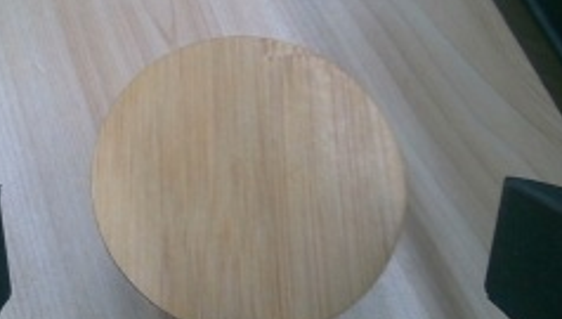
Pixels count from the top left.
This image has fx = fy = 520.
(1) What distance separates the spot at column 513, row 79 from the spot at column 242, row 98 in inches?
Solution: Approximately 6 inches
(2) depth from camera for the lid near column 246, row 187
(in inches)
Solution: Approximately 4 inches
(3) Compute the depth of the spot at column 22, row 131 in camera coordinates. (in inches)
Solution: Approximately 7 inches
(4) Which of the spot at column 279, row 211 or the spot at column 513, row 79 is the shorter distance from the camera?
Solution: The spot at column 279, row 211
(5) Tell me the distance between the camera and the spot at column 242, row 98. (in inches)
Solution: Approximately 5 inches
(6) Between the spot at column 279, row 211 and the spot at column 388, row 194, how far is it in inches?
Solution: Approximately 1 inch
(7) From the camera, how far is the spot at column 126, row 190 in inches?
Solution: Approximately 4 inches
